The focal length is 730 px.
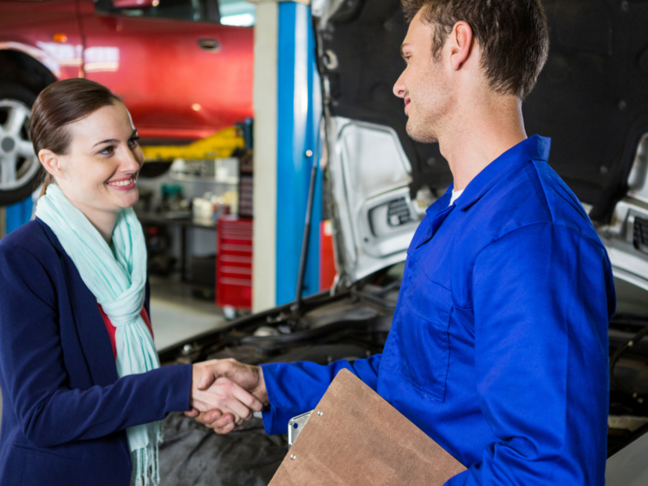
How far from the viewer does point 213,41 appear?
4631 millimetres

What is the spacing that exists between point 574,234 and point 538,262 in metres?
0.07

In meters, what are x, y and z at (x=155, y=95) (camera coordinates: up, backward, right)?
(0.86, -4.28, -0.98)

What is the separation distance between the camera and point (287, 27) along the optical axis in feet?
14.9

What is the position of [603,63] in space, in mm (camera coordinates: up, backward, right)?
(480, -1948, 746)

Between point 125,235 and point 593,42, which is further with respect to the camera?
point 593,42

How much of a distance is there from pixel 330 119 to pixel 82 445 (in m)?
1.63

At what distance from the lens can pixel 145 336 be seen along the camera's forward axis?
1533mm

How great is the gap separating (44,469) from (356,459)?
61 centimetres

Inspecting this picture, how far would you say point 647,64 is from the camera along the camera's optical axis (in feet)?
6.21

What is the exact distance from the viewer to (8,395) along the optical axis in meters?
1.32

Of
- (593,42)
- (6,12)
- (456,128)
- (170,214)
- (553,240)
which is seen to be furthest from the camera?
(170,214)

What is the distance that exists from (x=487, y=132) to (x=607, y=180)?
120 centimetres

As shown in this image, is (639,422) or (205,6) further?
(205,6)

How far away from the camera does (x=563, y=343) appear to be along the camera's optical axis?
84 centimetres

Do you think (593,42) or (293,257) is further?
(293,257)

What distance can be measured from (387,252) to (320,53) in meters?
0.77

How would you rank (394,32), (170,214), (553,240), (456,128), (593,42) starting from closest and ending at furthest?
1. (553,240)
2. (456,128)
3. (593,42)
4. (394,32)
5. (170,214)

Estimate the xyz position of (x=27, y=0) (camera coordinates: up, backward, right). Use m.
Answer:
(1.26, -3.84, -1.54)

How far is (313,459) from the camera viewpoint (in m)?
1.09

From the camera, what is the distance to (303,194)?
4674 millimetres

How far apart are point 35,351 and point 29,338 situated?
25mm

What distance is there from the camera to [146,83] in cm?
423
